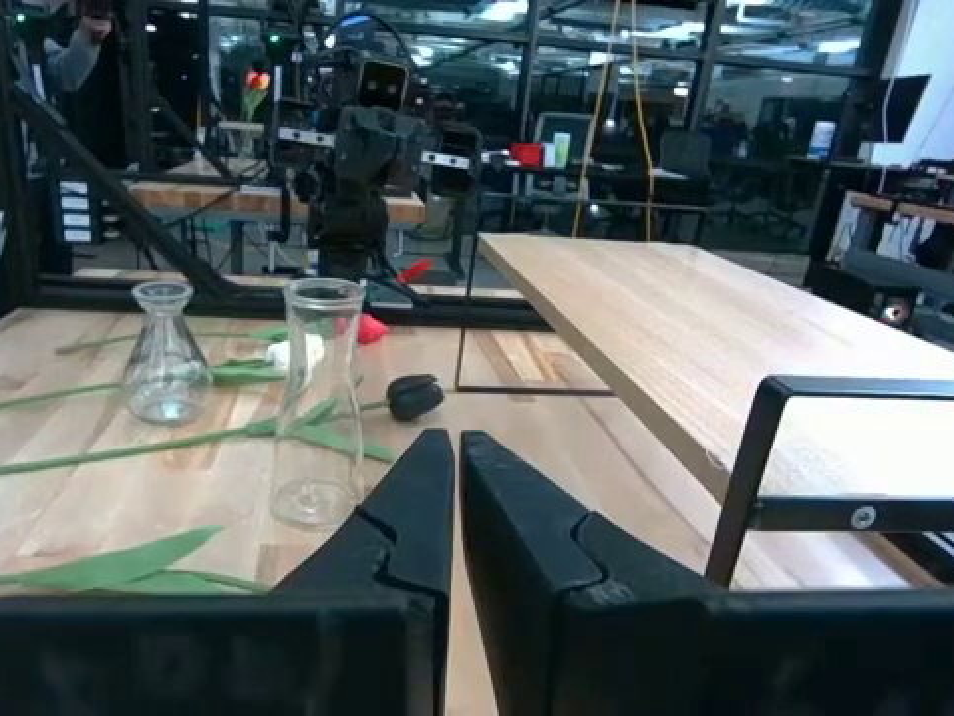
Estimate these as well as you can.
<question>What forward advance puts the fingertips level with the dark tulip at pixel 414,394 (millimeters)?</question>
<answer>roughly 379 mm</answer>
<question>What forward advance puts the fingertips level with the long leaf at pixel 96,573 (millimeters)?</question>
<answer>roughly 178 mm</answer>
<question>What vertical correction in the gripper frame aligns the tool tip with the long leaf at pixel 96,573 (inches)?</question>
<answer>down 6.8 in</answer>
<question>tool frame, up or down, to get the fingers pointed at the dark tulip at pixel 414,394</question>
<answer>down</answer>
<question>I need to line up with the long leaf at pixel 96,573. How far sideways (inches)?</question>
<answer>left 6.9 in</answer>
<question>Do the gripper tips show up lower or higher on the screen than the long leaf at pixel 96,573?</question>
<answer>higher</answer>
